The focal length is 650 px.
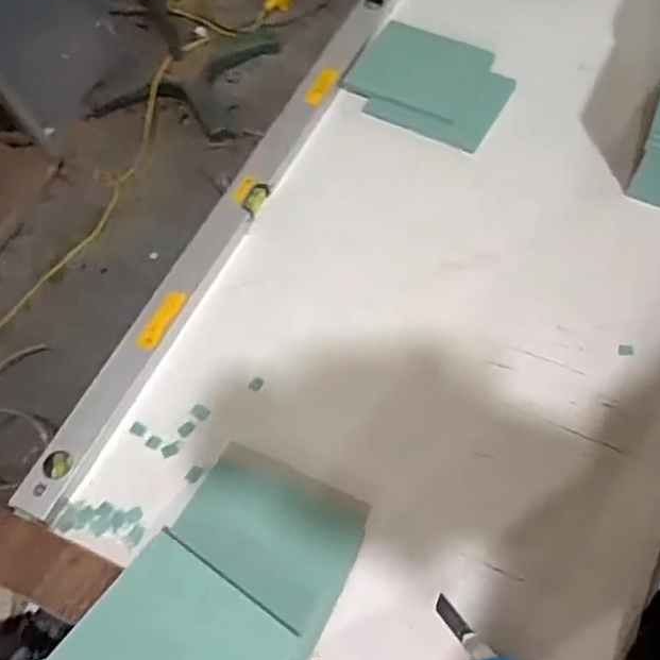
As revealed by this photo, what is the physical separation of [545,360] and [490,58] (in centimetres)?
52.0

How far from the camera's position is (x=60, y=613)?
732mm

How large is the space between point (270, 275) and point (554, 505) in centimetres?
47.1

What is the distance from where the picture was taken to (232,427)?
0.81m

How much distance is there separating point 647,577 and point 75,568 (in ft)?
2.08

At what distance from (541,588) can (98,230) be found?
1.73m

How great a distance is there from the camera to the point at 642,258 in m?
0.86

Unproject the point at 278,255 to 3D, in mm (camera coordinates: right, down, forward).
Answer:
(-67, -101, 919)

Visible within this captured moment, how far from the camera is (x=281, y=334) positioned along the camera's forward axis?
85.6 cm

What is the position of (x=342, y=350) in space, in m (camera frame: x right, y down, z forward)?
(0.019, 0.028, 0.843)

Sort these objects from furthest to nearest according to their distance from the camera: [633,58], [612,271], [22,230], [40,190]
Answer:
[40,190] > [22,230] > [633,58] > [612,271]

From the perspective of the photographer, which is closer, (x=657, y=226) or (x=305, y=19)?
(x=657, y=226)

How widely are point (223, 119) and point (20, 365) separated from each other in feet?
3.46

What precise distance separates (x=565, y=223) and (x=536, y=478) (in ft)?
1.26

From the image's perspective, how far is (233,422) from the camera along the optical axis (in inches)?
32.15

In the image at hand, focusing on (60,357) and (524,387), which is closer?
(524,387)

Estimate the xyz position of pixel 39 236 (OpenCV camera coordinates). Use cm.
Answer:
(-81.7, -26.0, 198.6)

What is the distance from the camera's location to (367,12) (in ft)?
3.78

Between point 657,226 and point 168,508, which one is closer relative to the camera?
point 168,508

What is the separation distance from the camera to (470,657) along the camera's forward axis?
0.65 meters

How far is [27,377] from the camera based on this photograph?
77.89 inches

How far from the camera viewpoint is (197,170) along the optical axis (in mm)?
2165

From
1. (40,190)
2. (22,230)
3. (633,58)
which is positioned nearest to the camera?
(633,58)
